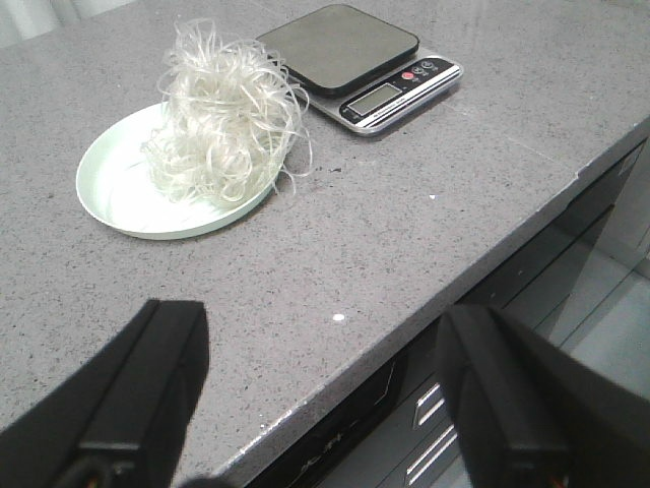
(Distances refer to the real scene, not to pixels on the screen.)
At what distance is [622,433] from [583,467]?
0.033ft

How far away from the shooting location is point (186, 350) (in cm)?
9.5

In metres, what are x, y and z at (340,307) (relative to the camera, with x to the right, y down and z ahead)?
(0.010, 0.060, 0.348)

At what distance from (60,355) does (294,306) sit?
160mm

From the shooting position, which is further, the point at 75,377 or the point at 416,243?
the point at 416,243

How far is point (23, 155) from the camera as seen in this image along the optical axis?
1.623ft

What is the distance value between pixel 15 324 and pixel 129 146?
19.1cm

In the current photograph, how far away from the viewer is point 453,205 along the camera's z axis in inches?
15.98

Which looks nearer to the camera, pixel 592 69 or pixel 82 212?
pixel 82 212

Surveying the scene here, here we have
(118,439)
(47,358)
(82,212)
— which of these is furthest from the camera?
(82,212)

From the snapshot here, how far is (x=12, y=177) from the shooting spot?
471 millimetres

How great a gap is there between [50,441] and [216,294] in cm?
29.7

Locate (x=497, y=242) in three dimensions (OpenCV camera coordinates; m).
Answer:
(0.129, 0.016, 0.377)

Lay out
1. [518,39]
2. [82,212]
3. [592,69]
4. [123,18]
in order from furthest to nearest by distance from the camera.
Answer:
[123,18]
[518,39]
[592,69]
[82,212]

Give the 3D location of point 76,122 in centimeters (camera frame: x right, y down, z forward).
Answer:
(-26.2, -10.4, 52.7)

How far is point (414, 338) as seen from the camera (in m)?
0.38

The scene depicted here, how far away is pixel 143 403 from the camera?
79 millimetres

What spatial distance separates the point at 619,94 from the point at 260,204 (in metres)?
0.37

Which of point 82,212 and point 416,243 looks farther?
point 82,212

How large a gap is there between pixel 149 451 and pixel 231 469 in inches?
9.42

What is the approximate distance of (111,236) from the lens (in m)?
0.41

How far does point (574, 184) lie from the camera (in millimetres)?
424

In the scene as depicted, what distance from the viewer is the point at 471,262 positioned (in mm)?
366
